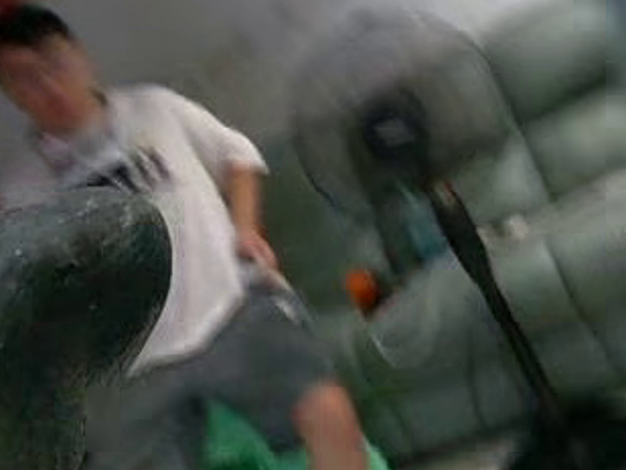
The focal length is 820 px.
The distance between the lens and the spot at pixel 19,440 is 74mm.
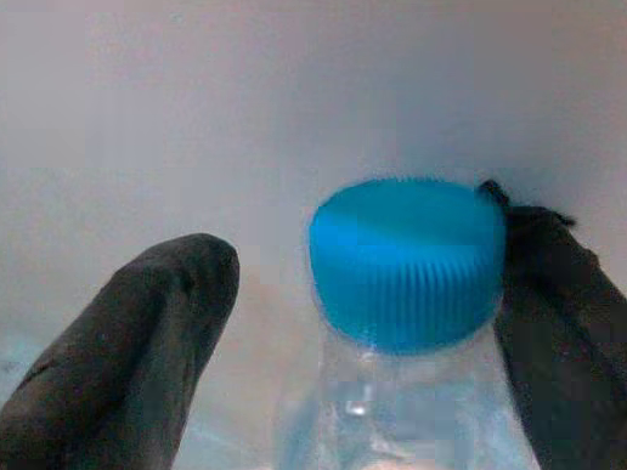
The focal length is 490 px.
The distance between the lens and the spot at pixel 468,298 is 76mm.
